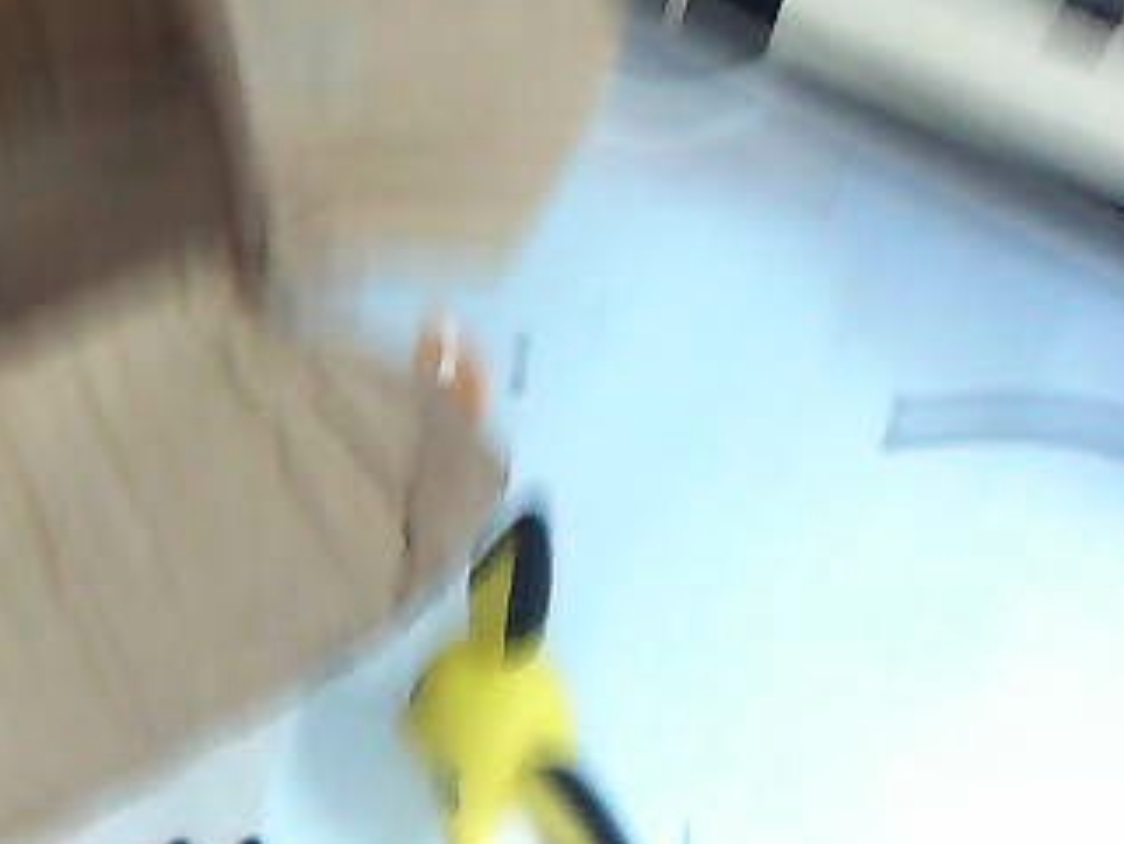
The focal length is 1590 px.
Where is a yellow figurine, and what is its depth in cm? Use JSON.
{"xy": [488, 705], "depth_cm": 27.7}
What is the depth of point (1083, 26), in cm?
33.5
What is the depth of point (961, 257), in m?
0.40
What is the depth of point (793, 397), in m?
0.37
